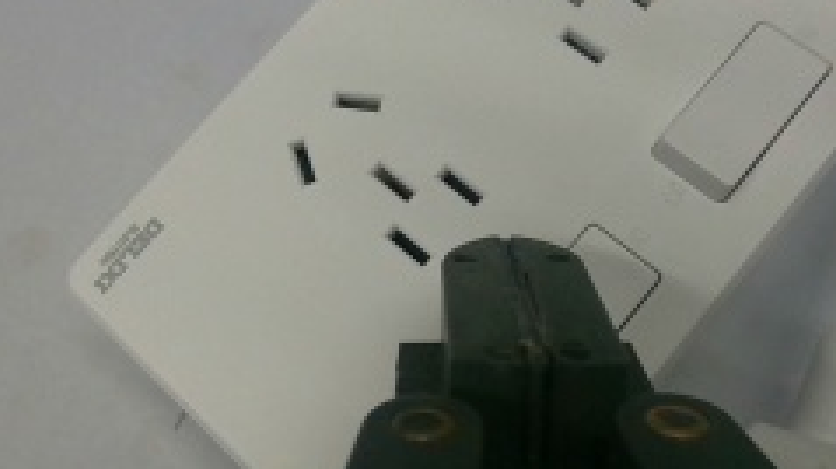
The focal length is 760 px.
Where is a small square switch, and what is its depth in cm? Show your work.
Position in the image: (617, 267)
Endpoints: (576, 238), (640, 303)
Size in the image = √((640 − 576)² + (303 − 238)²) = 91 px
Real size ≈ 1.4 cm
Depth = focal length × real size ÷ size in the image = 760 × 1.4 ÷ 91 = 11.7 cm
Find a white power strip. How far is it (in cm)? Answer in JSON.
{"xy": [435, 103], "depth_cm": 12.7}
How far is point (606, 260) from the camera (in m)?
0.117
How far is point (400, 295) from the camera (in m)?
0.120
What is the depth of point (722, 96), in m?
0.120
